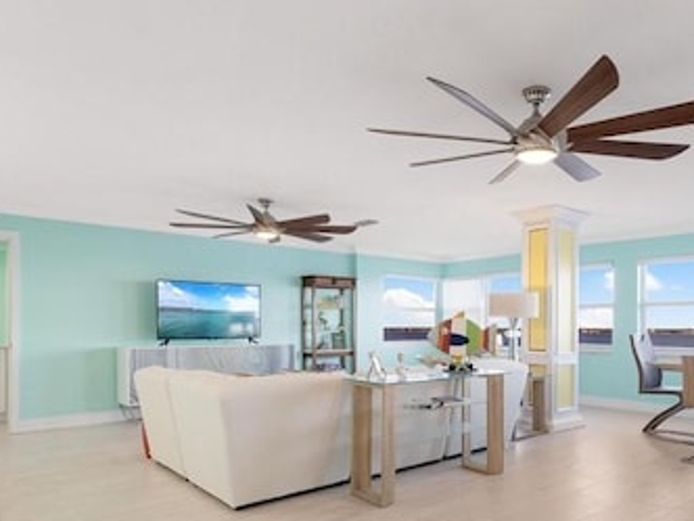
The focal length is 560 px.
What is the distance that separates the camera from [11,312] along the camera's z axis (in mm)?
6851

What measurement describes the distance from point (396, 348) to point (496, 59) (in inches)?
287

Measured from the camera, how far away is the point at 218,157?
4664 millimetres

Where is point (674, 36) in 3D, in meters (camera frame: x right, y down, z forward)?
(1.44, -0.98, 2.31)

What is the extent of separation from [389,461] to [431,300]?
6928 mm

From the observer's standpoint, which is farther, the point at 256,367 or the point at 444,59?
the point at 256,367

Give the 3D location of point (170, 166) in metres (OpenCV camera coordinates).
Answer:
(-1.31, -0.70, 4.96)

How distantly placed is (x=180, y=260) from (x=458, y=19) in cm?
614

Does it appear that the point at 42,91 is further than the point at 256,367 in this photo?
No

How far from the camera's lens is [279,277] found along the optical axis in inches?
341

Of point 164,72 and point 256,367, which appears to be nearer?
point 164,72

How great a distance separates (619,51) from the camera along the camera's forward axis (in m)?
2.49

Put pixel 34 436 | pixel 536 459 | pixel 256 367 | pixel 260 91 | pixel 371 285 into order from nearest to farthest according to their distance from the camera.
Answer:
pixel 260 91 → pixel 536 459 → pixel 34 436 → pixel 256 367 → pixel 371 285

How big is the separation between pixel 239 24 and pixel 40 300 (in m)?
5.40

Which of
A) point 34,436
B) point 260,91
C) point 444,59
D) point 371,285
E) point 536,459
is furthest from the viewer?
point 371,285

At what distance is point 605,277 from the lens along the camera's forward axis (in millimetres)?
7279

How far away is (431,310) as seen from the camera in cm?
1006

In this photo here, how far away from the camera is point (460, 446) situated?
4.52 meters

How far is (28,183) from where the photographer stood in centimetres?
575

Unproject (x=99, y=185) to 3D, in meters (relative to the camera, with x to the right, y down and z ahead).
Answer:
(-2.09, -0.61, 5.69)

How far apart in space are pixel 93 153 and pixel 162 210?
2081mm

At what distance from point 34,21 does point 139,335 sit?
17.2ft

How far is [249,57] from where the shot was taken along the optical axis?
2945 millimetres
